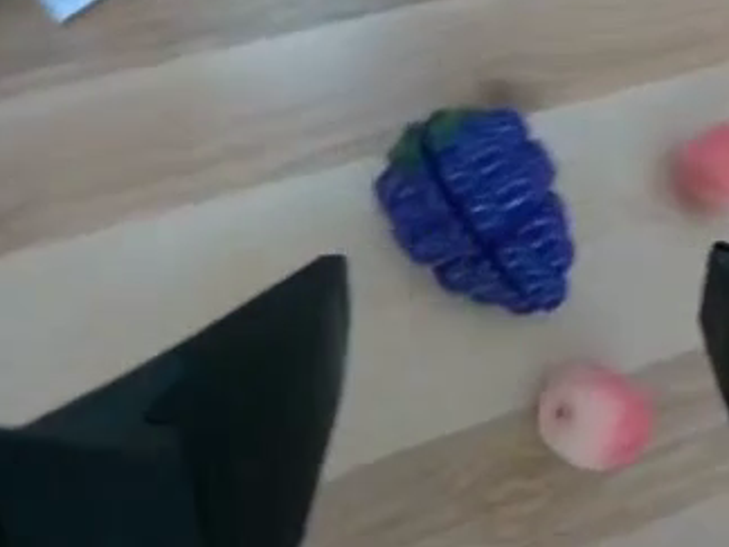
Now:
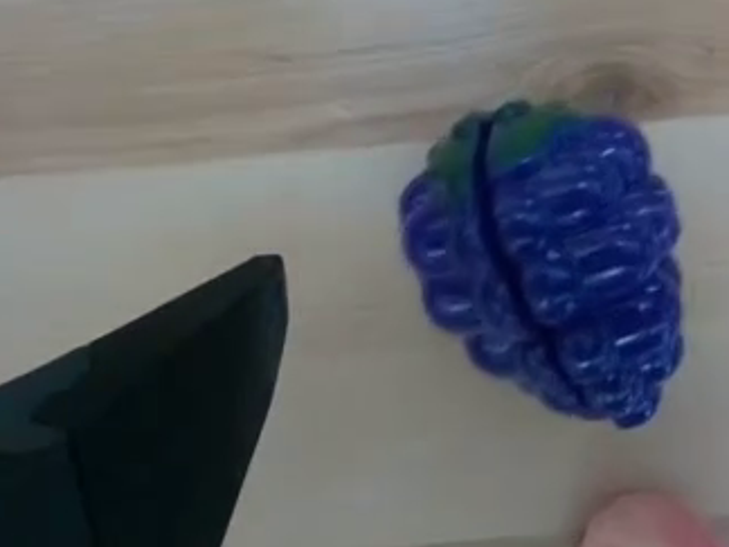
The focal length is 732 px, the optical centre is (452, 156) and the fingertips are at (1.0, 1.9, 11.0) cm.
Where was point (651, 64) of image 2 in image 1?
[520, 76]
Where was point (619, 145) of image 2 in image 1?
[510, 123]
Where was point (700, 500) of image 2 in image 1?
[614, 361]
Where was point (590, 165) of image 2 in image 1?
[494, 137]
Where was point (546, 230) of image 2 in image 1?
[475, 180]
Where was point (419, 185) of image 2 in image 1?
[386, 174]
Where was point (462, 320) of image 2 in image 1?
[433, 251]
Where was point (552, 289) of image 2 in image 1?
[486, 216]
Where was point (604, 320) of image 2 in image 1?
[521, 233]
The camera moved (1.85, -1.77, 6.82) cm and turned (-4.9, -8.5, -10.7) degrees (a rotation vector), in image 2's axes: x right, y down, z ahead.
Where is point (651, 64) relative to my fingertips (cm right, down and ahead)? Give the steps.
Match in image 1: (520, 76)
Lens distortion: small
Corrected for the turn = (520, 76) rotated by (4.9, 8.5, 10.7) degrees = (653, 34)
Parallax in y = 34 − 64 = -30 px
Pixels from centre = 34 − 156 = -122 px
Depth = (focal length × move down − pixels from centre × move ahead) / parallax = (732 × (-1.77) − (-122) × 6.82) / (-30) = (-1295.64 − (-832.04)) / (-30) = -463.6 / (-30) = 15.5 cm
Right of the camera = (x − centre x) × depth / focal length = (651 − 452) × 15.5 / 732 = 4.2 cm
Down from the camera = (y − centre y) × depth / focal length = (64 − 156) × 15.5 / 732 = -1.9 cm
From the fingertips = (right, down, depth) − fingertips = (4.2, -1.9, 15.5) − (1.0, 1.9, 11.0) = (3.2, -3.8, 4.5) cm
Between the fingers? no
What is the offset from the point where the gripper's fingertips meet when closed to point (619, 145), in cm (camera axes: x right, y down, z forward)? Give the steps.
Match in image 1: (510, 123)
Lens distortion: small
Corrected for the turn = (510, 123) rotated by (4.9, 8.5, 10.7) degrees = (633, 81)
Parallax in y = 81 − 145 = -64 px
Pixels from centre = 81 − 156 = -75 px
Depth = (focal length × move down − pixels from centre × move ahead) / parallax = (732 × (-1.77) − (-75) × 6.82) / (-64) = (-1295.64 − (-511.5)) / (-64) = -784.14 / (-64) = 12.3 cm
Right of the camera = (x − centre x) × depth / focal length = (619 − 452) × 12.3 / 732 = 2.8 cm
Down from the camera = (y − centre y) × depth / focal length = (145 − 156) × 12.3 / 732 = -0.2 cm
From the fingertips = (right, down, depth) − fingertips = (2.8, -0.2, 12.3) − (1.0, 1.9, 11.0) = (1.8, -2.1, 1.3) cm
Between the fingers? no
